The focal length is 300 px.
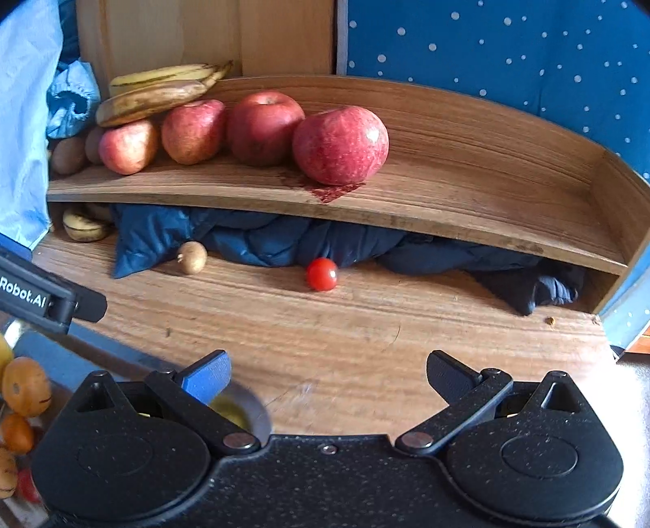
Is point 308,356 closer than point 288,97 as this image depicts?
Yes

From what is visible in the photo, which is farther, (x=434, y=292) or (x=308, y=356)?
(x=434, y=292)

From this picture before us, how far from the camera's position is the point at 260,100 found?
0.694 feet

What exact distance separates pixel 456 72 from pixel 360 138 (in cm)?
13.1

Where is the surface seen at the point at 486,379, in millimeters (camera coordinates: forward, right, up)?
(84, 50, -32)

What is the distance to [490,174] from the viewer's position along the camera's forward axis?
0.809 ft

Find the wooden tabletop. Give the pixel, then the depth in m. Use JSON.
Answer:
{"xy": [366, 345], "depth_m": 0.205}

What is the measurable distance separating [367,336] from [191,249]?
0.520ft

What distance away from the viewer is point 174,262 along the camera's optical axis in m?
0.258

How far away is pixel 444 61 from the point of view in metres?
0.200

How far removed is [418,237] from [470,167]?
0.101m

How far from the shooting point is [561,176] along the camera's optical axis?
0.231m

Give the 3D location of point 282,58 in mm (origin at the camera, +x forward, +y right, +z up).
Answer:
(228, -44, 209)

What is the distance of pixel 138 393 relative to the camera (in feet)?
0.243

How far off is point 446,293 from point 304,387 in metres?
0.137

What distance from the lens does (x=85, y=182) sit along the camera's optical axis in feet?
0.814

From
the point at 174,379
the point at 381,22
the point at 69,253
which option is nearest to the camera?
the point at 174,379

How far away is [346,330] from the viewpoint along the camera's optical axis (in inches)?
8.41
